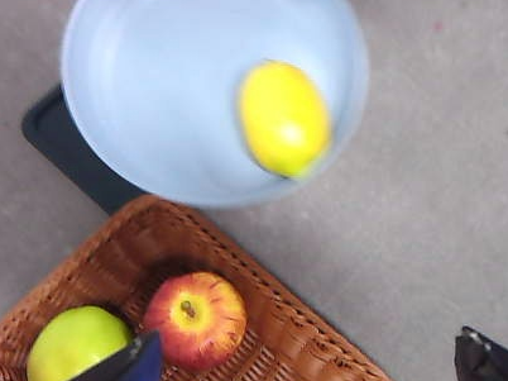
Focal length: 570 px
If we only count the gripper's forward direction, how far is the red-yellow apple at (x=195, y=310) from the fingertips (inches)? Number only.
9.7
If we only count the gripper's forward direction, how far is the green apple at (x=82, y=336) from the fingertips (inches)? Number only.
9.4
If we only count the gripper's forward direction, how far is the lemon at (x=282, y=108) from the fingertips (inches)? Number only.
8.7
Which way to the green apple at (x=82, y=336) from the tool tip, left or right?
left
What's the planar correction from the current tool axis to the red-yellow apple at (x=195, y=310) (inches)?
left: 3.2; down: 4.8
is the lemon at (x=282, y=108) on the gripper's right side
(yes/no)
no
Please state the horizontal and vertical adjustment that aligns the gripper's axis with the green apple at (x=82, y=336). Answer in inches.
left: 6.3; down: 5.4
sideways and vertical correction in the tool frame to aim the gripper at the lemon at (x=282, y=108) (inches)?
left: 0.6; up: 0.9
